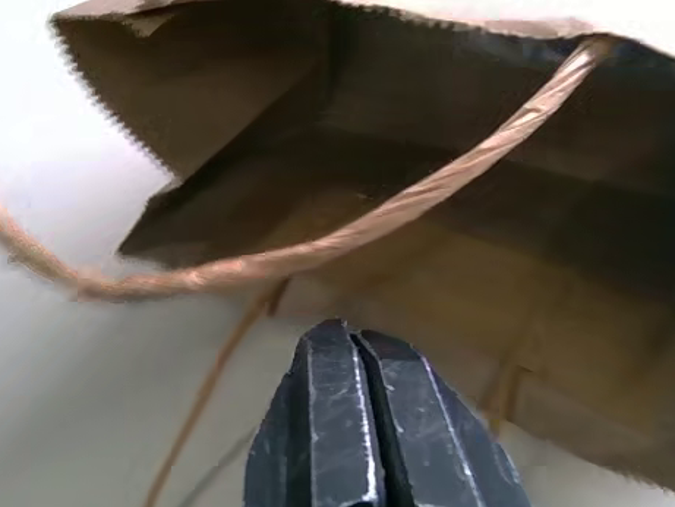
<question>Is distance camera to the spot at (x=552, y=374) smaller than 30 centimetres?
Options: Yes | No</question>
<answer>Yes</answer>
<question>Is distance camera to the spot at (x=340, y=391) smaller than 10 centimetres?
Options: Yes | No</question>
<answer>Yes</answer>
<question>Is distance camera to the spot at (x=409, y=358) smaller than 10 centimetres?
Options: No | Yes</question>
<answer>Yes</answer>
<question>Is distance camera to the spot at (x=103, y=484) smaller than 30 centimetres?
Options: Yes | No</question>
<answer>Yes</answer>
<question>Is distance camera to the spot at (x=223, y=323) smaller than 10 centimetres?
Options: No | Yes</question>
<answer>No</answer>
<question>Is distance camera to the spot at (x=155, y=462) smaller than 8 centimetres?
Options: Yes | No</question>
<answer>No</answer>
